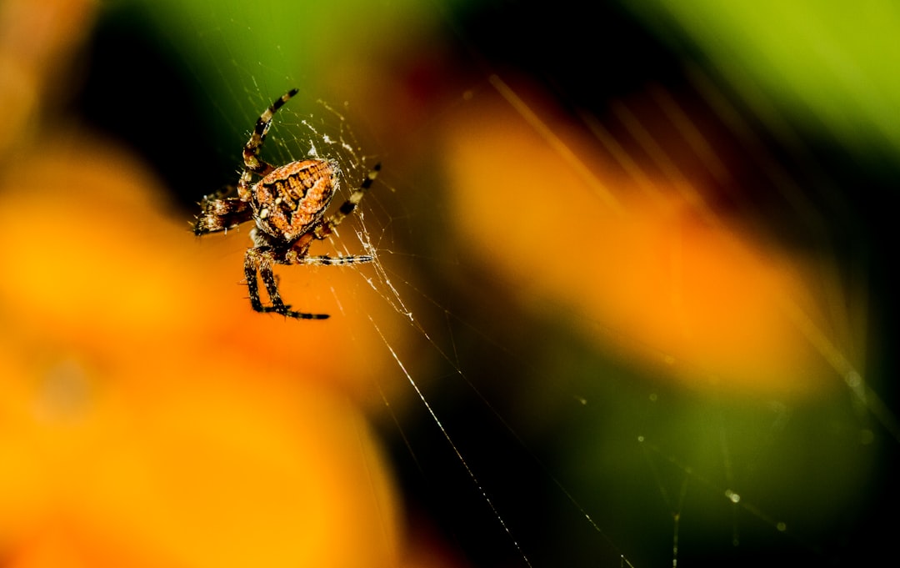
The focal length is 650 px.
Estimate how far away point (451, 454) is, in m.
0.068
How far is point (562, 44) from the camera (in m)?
0.062
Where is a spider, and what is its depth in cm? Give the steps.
Location: (282, 213)
Edges: (277, 313), (285, 92)
Span in pixels = √((285 - 277)² + (313 - 92)²) = 221 px
True span ≈ 2.5 cm
Depth = focal length × true span / span in pixels = 650 × 2.5 / 221 = 7.4 cm
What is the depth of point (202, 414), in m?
0.073
